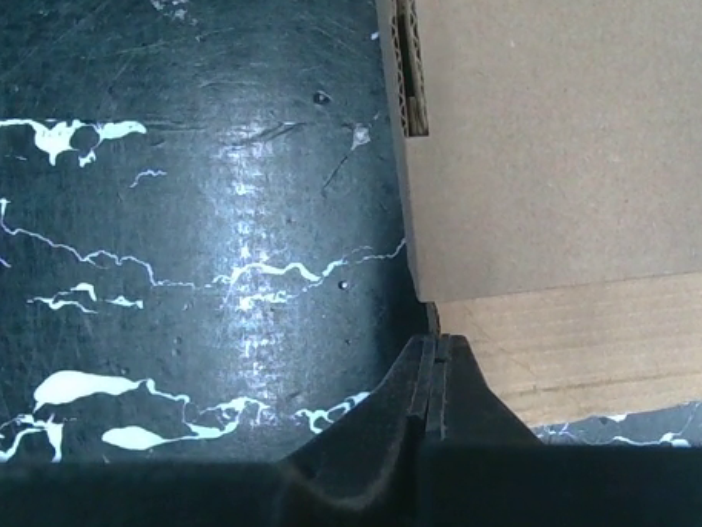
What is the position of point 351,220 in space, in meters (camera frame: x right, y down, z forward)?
(0.001, -0.011, 0.174)

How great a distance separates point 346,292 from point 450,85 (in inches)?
2.95

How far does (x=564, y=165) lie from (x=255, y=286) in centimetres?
9.1

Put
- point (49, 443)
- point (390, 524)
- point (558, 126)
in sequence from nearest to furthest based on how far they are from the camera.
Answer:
point (390, 524)
point (558, 126)
point (49, 443)

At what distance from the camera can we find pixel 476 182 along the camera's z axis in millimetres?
119

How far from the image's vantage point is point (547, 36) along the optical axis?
0.372ft

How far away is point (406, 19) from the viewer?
0.115 meters

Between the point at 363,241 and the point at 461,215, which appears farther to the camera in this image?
the point at 363,241

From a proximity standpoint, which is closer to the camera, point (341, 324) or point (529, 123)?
point (529, 123)

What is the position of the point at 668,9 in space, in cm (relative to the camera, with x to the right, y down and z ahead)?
(5.6, -4.6, 11.1)

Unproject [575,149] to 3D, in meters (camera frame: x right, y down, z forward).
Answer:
(0.041, -0.021, 0.116)

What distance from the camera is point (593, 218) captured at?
0.388ft

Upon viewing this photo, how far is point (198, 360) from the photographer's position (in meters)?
0.184

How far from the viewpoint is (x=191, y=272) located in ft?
0.590

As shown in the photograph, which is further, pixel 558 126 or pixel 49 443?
pixel 49 443

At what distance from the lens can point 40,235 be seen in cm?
18.1

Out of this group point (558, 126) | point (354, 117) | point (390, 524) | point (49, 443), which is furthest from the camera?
point (49, 443)

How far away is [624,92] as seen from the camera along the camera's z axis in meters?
0.114

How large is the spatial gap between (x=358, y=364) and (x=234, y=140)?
6.6 centimetres

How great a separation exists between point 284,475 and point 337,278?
0.139 metres

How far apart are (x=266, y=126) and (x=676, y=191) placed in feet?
0.329

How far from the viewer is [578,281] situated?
0.121 meters

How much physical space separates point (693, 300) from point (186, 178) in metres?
0.128
